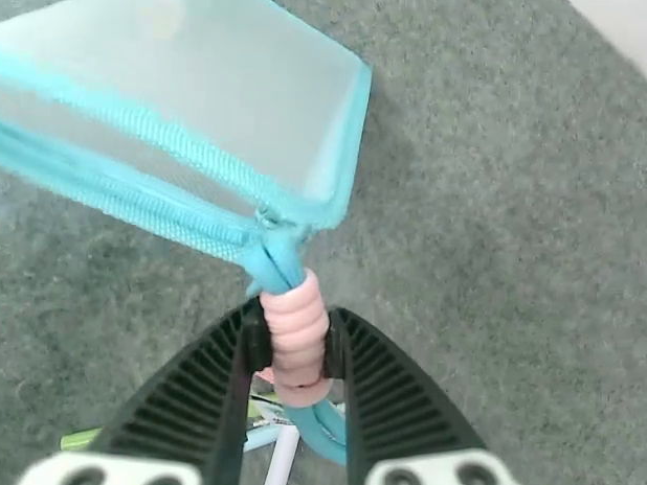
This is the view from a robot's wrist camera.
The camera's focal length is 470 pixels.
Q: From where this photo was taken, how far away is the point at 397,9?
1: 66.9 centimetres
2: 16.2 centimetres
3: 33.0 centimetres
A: 3
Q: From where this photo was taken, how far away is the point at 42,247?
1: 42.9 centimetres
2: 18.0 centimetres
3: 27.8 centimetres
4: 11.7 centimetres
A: 3
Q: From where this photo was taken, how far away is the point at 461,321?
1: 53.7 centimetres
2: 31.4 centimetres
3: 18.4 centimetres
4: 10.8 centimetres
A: 2
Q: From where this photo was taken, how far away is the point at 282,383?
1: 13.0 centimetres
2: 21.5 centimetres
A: 1
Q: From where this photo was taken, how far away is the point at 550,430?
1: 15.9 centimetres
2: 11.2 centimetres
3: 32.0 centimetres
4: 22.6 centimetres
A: 3
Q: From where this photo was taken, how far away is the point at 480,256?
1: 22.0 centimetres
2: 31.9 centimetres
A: 2
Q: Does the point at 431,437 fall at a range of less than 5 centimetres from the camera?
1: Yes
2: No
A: 2
